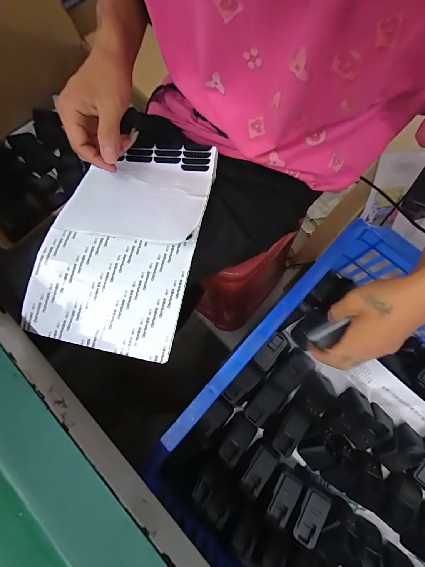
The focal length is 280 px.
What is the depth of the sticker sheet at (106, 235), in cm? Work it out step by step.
Edge pixels: (146, 133), (90, 348)
Actual size: about 26.6 cm
Size in pixels = sqrt((146 - 90)^2 + (348 - 133)^2) = 222 px
Distance = focal length * actual size / size in pixels = 280 * 26.6 / 222 = 33.5 cm
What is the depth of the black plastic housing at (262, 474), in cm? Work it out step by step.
Edge pixels: (271, 450), (246, 492)
Actual size: about 6.9 cm
Size in pixels = sqrt((271 - 246)^2 + (492 - 450)^2) = 49 px
Distance = focal length * actual size / size in pixels = 280 * 6.9 / 49 = 39.4 cm
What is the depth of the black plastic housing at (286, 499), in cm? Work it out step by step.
Edge pixels: (294, 475), (274, 521)
Actual size: about 6.8 cm
Size in pixels = sqrt((294 - 274)^2 + (521 - 475)^2) = 50 px
Distance = focal length * actual size / size in pixels = 280 * 6.8 / 50 = 38.1 cm
